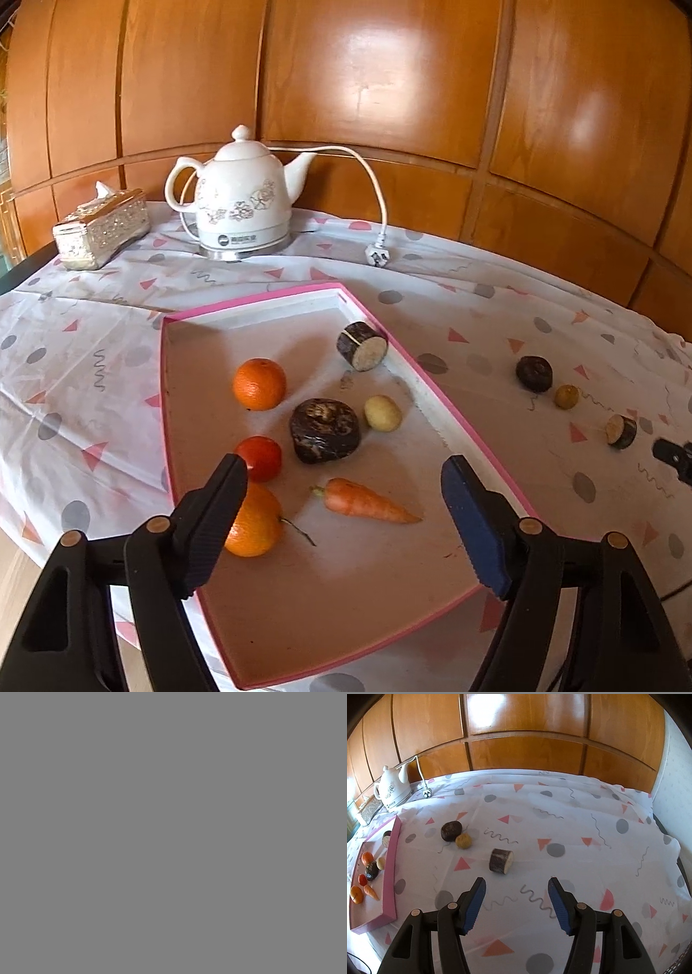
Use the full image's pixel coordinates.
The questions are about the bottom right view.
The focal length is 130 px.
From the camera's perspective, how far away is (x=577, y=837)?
0.22 metres

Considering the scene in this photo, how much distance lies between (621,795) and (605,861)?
28.8cm

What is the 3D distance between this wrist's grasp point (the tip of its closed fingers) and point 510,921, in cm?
5.4

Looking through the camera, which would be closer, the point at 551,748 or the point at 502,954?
the point at 502,954

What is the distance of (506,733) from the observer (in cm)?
29.7

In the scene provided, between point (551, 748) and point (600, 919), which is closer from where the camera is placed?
point (600, 919)

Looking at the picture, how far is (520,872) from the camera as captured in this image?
182 mm

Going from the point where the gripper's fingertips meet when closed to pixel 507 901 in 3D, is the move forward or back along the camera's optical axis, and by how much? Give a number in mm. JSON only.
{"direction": "forward", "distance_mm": 25}

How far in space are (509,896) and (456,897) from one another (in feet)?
0.24

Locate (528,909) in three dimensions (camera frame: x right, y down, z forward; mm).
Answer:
(14, 79, 147)

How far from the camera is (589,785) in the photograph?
13.81 inches

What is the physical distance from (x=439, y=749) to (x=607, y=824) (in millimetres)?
568

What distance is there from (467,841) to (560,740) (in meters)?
0.39

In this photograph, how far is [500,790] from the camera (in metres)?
0.31

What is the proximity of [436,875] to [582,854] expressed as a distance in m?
0.23

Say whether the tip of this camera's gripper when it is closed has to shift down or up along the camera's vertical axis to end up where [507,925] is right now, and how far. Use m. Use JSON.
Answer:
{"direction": "down", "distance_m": 0.057}

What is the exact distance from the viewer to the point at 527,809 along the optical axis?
0.28 metres

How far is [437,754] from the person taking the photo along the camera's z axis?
1.118 ft

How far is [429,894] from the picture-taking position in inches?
5.99

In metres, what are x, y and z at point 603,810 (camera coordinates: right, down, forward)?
(0.210, -0.083, 0.263)

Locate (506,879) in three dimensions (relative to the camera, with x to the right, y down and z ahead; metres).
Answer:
(-0.014, 0.047, 0.176)

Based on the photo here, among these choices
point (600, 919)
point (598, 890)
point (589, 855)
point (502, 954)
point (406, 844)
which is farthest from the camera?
point (406, 844)

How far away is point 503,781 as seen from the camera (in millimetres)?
355

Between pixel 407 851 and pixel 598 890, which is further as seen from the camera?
pixel 407 851

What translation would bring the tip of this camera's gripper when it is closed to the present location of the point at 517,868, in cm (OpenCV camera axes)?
(0.0, -0.2, 5.8)

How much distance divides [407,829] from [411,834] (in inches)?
1.43

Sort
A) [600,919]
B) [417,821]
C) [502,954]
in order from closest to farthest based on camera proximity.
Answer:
[600,919], [502,954], [417,821]
